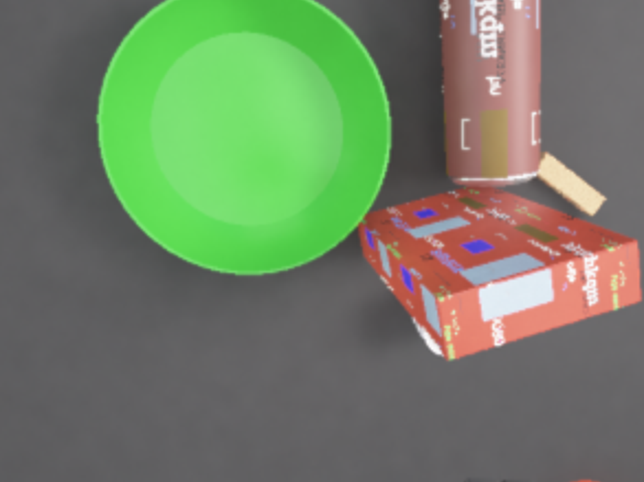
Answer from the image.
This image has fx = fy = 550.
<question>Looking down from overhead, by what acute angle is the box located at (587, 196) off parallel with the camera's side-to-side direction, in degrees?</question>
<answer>33 deg.</answer>
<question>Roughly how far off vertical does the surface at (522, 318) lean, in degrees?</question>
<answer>90 deg.</answer>
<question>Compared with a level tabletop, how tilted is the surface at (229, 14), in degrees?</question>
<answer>52 deg.</answer>
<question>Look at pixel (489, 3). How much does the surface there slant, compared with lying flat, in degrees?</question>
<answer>26 deg.</answer>
